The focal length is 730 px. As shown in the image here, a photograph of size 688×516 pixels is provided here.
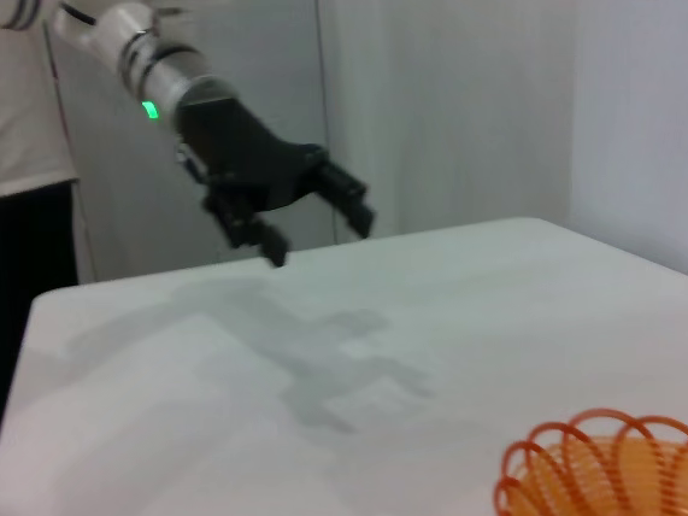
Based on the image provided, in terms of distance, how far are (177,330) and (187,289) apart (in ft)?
0.351

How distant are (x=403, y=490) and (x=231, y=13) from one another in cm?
175.6

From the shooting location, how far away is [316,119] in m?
2.108

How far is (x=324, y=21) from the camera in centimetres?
200.4

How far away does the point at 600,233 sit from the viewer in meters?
0.886

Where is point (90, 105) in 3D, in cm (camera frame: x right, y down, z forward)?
(-65.1, -39.3, 188.2)

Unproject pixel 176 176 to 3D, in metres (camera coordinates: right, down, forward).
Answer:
(-0.462, -0.224, 2.007)

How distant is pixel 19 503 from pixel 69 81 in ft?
5.345

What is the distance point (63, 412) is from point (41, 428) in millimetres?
21

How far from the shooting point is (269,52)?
201.3 centimetres

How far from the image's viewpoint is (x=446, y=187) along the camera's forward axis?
1486 mm

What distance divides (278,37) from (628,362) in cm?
165.6

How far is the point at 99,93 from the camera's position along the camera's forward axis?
6.173ft

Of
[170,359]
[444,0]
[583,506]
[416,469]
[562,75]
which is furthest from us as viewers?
[444,0]

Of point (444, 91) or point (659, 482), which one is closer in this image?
point (659, 482)

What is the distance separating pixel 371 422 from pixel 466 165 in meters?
0.972

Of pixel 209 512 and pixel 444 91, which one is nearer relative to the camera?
pixel 209 512

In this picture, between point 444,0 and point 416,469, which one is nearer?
point 416,469

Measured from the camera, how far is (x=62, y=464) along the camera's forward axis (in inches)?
17.88

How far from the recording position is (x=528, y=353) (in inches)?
22.67

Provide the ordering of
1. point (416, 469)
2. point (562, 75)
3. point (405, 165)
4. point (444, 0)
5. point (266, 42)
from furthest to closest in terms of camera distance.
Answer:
point (266, 42), point (405, 165), point (444, 0), point (562, 75), point (416, 469)

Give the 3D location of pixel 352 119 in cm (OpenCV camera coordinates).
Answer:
(2.2, -36.7, 193.6)

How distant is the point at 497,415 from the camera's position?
49.0cm
